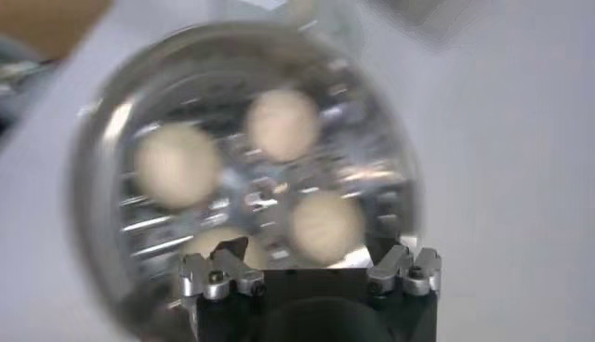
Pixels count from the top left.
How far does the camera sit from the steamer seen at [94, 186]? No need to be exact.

24 cm

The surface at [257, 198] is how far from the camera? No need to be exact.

31 cm

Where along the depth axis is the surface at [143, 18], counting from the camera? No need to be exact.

46 cm

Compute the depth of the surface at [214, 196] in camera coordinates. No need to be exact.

30 cm

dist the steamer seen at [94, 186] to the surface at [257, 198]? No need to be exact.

14 cm

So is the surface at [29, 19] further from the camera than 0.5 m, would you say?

yes

